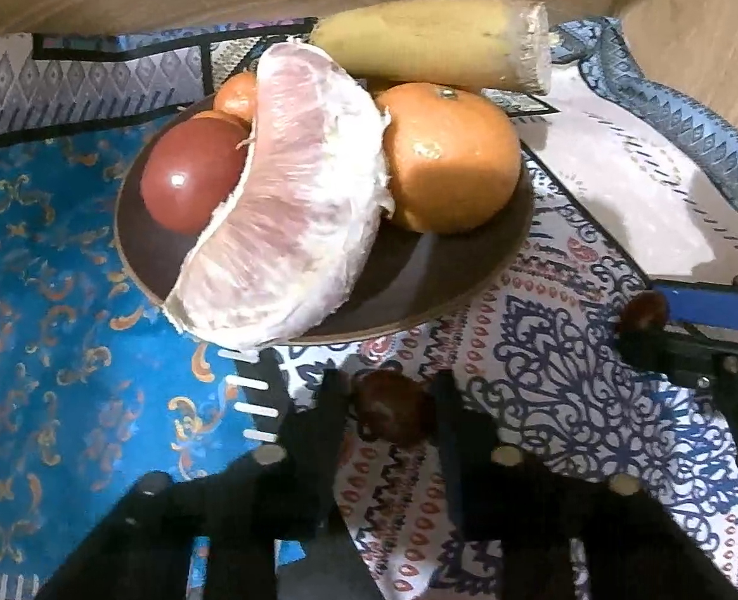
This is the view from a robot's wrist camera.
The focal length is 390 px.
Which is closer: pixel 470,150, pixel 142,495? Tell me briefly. Of pixel 470,150 and pixel 142,495, the camera is closer to pixel 142,495.
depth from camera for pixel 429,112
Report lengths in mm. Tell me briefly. Along the camera's viewing axis, pixel 429,112 is 121 millimetres out.
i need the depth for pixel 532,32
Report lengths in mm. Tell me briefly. From the lens, pixel 532,32 is about 92 millimetres away.
